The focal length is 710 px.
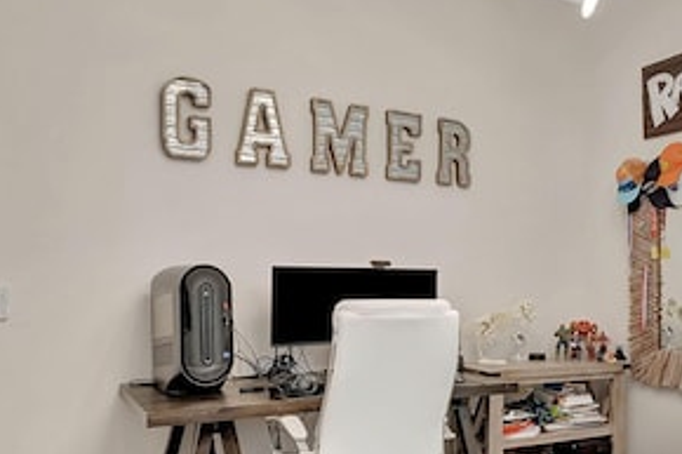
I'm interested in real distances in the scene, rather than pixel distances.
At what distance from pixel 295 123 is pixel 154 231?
2.63 feet

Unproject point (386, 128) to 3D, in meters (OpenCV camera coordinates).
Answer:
(0.25, -0.48, 3.55)

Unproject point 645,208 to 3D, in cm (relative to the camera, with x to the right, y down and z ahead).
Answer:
(161, -10, 356)

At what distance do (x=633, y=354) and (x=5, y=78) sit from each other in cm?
311

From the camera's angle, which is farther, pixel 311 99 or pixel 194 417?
pixel 311 99

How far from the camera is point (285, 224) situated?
3.33 meters

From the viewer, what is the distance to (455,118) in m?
3.73

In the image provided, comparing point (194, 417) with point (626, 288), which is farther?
point (626, 288)

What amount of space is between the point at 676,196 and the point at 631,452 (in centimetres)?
138

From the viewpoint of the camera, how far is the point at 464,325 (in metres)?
3.66

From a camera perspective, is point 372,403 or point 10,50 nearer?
point 372,403

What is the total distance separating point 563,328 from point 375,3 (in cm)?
196

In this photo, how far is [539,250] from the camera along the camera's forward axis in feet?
12.7

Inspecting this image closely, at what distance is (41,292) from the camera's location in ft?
9.61

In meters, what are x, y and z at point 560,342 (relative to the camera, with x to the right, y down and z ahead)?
(1.22, 0.64, 3.75)

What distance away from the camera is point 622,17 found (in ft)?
12.6

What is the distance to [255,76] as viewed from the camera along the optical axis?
3.32 meters

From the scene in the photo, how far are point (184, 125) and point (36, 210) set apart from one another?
666 millimetres

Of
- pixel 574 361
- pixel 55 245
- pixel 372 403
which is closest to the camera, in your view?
pixel 372 403

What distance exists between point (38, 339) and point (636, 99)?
10.1 ft

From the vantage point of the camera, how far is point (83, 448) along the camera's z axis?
9.66 ft

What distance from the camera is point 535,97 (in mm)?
3959

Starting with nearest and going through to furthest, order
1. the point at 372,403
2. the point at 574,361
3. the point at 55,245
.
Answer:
the point at 372,403
the point at 55,245
the point at 574,361
